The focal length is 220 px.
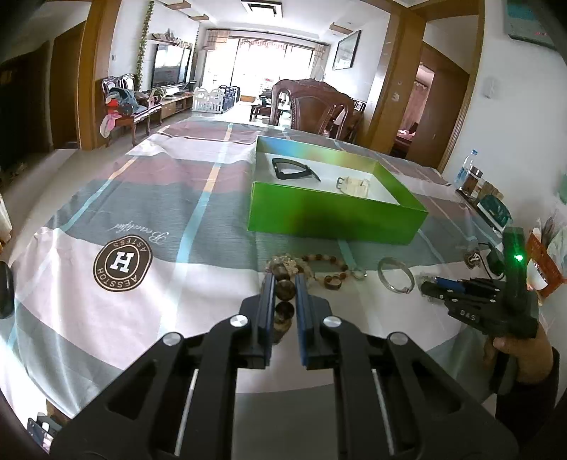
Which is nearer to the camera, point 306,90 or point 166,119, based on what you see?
point 306,90

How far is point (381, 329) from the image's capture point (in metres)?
0.202

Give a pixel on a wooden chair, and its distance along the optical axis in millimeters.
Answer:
(315,103), 1009 millimeters

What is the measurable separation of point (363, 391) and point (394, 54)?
2.664m

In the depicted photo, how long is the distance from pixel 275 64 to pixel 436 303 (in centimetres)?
620.1

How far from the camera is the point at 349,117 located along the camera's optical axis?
3.430 ft

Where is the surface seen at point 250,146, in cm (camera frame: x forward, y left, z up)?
(54.2, 8.9, 20.4)

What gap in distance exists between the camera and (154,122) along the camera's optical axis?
296.1 cm

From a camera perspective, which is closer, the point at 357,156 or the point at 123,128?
the point at 357,156

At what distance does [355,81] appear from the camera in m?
2.798

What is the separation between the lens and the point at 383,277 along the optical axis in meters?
0.266

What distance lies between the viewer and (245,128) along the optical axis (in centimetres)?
67.4

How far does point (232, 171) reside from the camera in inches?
16.13

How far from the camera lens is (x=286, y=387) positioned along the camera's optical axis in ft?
0.465

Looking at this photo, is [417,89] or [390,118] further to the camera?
[417,89]

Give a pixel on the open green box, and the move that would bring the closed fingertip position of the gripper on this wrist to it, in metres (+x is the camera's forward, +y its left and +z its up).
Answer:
[337,212], offset (0.144, -0.068, 0.051)

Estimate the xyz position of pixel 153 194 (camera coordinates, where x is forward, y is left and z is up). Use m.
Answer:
(0.300, 0.208, 0.048)

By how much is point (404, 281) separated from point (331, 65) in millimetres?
5491

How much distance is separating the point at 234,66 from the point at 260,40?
1.013m

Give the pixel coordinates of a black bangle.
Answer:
(293,168)
